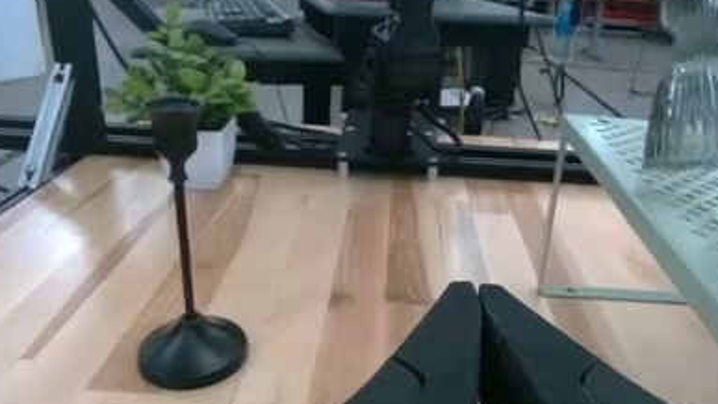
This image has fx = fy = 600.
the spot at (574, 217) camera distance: 0.638 m
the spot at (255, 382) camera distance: 0.386 m
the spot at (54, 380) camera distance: 0.385 m
